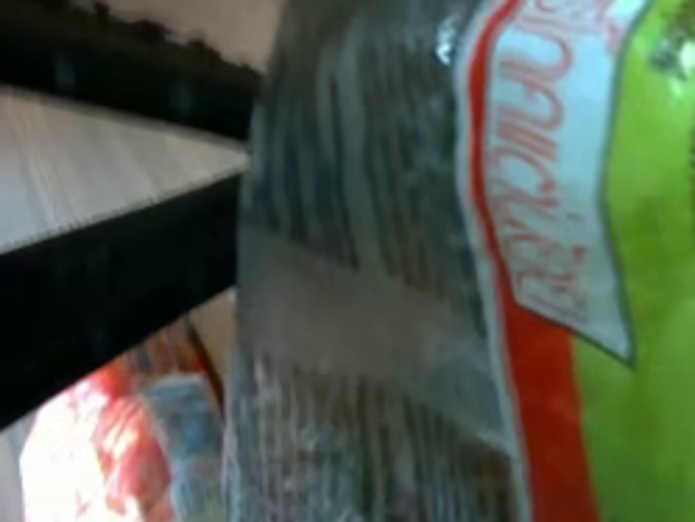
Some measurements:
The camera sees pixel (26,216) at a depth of 36.7 cm.
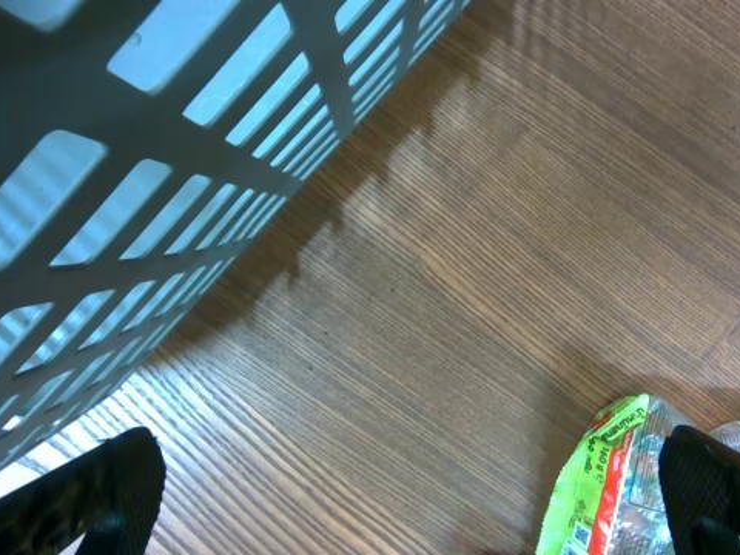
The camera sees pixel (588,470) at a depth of 25.4 cm.
